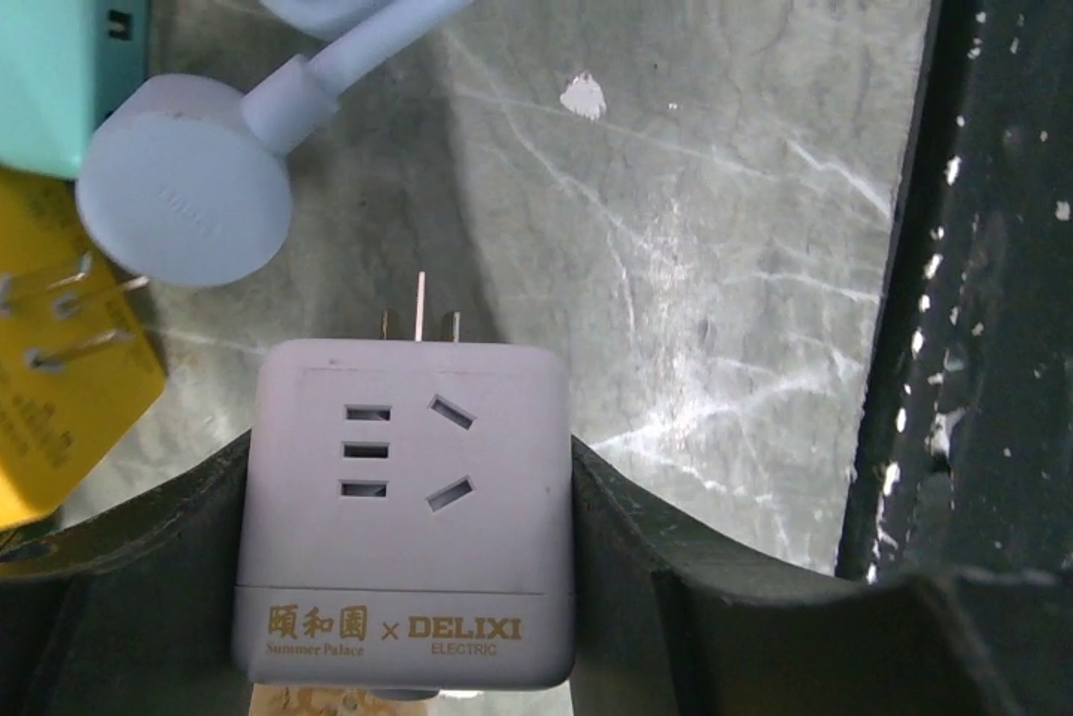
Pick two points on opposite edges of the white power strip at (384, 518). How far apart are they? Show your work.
True span ~ 5.3 cm
Endpoints: (243, 518), (570, 518)
Apparent span = 570 - 243 = 327 px
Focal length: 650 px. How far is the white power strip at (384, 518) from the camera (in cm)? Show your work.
Depth = focal length * true span / apparent span = 650 * 5.3 / 327 = 10.5 cm
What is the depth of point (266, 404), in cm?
11.1
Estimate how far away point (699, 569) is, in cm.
7.1
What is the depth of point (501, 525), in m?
0.104
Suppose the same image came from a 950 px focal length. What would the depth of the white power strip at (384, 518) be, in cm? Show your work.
Depth = focal length * true span / apparent span = 950 * 5.3 / 327 = 15.4 cm
